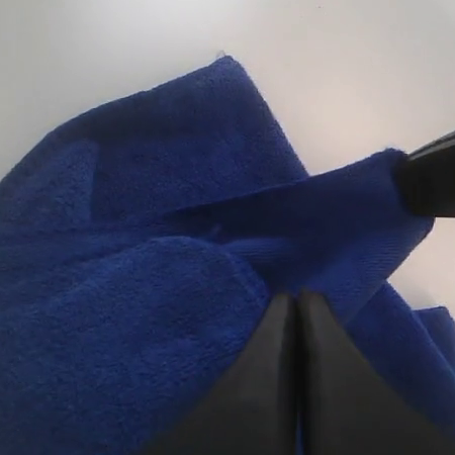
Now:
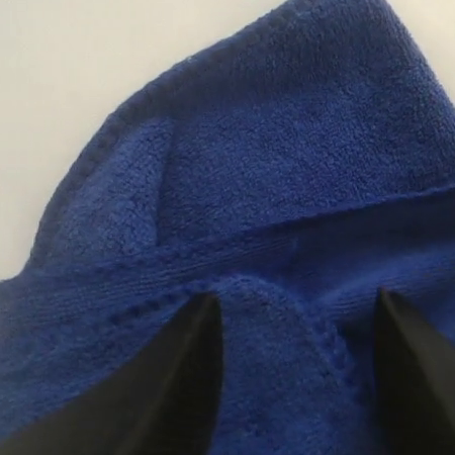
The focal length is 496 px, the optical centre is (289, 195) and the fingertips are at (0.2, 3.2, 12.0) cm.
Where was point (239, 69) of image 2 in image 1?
[151, 113]
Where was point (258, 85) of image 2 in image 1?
[162, 128]
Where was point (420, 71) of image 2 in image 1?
[276, 131]
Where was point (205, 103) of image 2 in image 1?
[123, 135]
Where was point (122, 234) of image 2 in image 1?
[65, 210]
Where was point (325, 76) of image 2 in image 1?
[212, 128]
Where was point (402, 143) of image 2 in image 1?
[266, 178]
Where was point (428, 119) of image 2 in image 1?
[282, 163]
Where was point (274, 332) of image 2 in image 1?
[209, 270]
